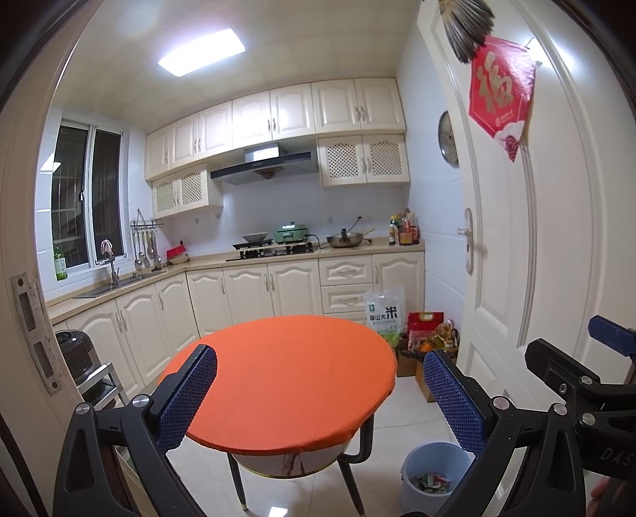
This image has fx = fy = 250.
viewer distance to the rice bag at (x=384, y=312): 75.8 in.
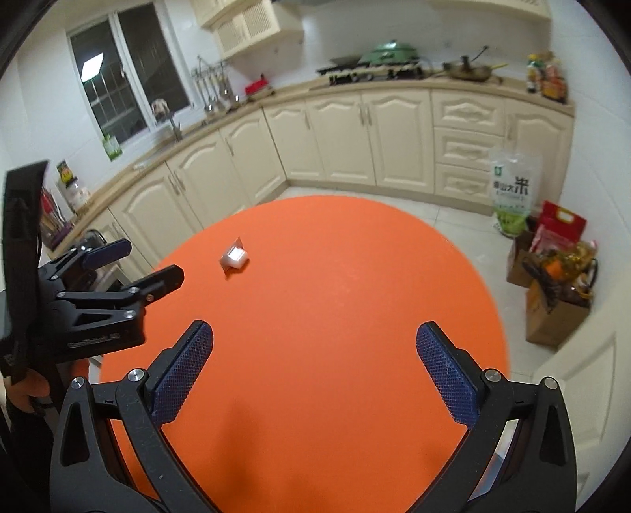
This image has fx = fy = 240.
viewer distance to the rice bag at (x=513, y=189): 35.7 in.
